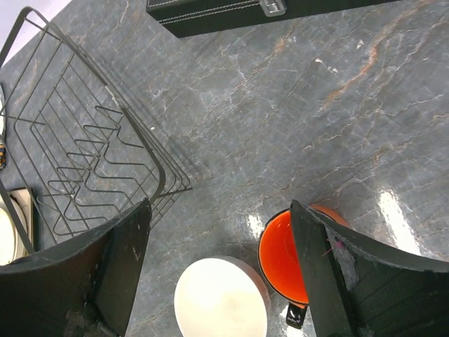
**Question:** From the wrist camera's view, if the gripper slides left, is it moving away from or toward the mug located at (284, 256)?
Options: away from | toward
**Answer:** away from

**Question:** Would you agree or disagree with calling it a mistake to say the mug located at (284, 256) is left of the gripper from the camera's view?
Options: agree | disagree
**Answer:** agree

